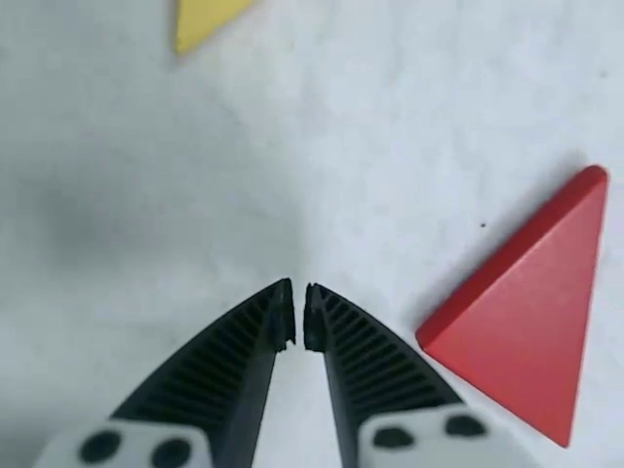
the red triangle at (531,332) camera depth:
123 millimetres
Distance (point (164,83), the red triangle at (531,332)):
117 millimetres
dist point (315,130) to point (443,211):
40 millimetres
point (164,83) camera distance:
107 millimetres
